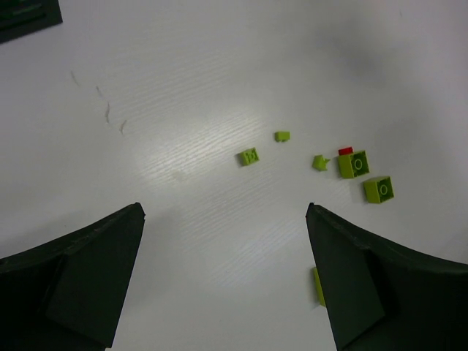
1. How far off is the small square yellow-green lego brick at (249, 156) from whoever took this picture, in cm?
31.6 cm
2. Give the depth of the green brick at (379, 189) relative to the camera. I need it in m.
0.391 m
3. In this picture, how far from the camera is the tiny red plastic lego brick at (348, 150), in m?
0.385 m
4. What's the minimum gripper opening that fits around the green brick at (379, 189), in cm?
3.9 cm
